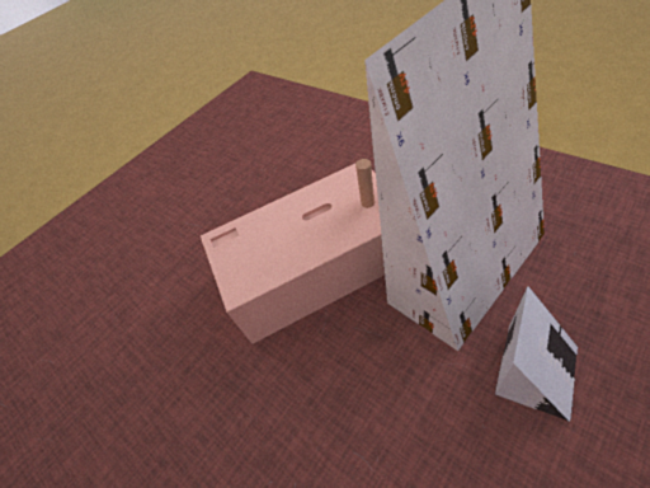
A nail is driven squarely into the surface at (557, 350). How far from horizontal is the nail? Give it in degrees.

37

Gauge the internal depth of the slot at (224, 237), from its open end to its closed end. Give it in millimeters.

3

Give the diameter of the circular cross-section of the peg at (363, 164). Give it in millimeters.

10

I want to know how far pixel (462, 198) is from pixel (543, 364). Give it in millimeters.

99

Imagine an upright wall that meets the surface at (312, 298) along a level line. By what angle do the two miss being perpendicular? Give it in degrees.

90

